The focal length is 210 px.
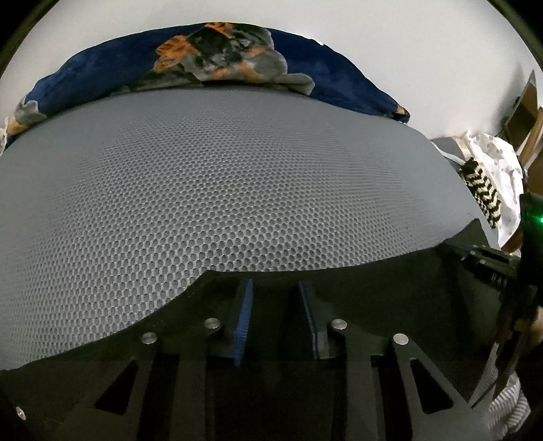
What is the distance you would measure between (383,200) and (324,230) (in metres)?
0.10

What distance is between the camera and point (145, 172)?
16.1 cm

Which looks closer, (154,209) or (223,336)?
(223,336)

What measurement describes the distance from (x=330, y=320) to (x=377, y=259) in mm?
112

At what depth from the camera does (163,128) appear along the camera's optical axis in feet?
0.66

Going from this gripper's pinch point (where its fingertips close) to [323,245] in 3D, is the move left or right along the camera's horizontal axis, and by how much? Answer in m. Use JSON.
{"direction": "right", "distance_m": 0.040}

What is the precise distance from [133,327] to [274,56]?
392 millimetres

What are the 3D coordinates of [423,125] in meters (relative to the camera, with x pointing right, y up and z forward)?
(0.586, 0.406, 0.583)

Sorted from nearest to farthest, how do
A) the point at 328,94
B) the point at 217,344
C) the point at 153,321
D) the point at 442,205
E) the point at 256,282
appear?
1. the point at 217,344
2. the point at 153,321
3. the point at 256,282
4. the point at 442,205
5. the point at 328,94

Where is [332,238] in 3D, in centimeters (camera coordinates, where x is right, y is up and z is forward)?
(4.9, -0.7, 17.0)

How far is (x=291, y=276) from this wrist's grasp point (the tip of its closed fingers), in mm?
15

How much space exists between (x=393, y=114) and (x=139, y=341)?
64.1cm

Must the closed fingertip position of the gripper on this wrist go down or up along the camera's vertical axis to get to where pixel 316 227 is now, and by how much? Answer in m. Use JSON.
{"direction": "up", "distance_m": 0.037}

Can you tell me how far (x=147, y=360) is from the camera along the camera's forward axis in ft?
0.17

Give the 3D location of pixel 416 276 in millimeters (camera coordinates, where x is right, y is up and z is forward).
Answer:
(140, -45, 166)

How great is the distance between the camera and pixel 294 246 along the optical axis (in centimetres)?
15.8

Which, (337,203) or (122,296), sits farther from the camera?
(337,203)

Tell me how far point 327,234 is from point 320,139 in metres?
0.15

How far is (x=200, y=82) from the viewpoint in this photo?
0.903ft

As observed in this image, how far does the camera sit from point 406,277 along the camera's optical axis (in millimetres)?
162

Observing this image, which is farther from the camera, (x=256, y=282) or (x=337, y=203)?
(x=337, y=203)

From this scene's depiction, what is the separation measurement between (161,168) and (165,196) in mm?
35

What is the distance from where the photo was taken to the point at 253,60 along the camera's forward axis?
0.846 feet

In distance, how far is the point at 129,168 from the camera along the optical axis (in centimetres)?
15.9

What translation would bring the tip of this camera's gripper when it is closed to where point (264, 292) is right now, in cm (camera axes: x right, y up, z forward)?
(-0.5, -0.4, -0.4)

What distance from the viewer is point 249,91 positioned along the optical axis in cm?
30.1

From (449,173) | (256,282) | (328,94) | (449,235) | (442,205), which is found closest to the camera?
(256,282)
